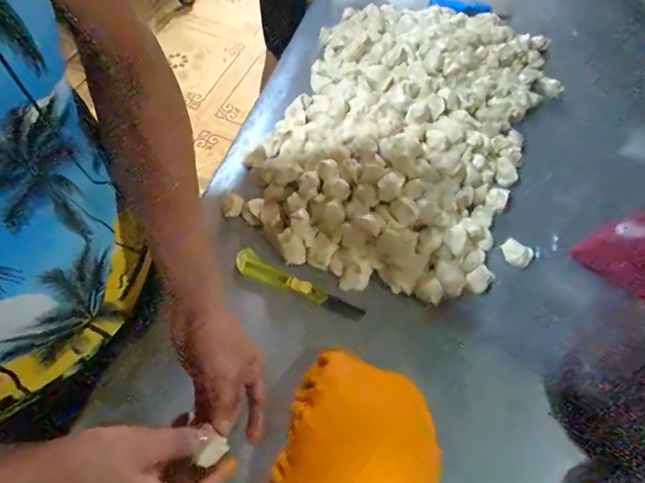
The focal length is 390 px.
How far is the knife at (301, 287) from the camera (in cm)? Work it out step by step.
Edge pixels: (236, 255), (356, 320)
Real size across the line of sight ~ 18.3 cm
Apparent size = sqrt((356 - 236)**2 + (320 - 255)**2) = 136 px
Depth = focal length * real size / apparent size = 390 * 18.3 / 136 = 52.5 cm
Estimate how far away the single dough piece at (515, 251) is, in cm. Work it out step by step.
Edge pixels: (500, 245), (531, 262)
Real size across the line of sight ~ 5.1 cm
Apparent size = sqrt((531 - 500)**2 + (262 - 245)**2) = 35 px
Depth = focal length * real size / apparent size = 390 * 5.1 / 35 = 56.8 cm
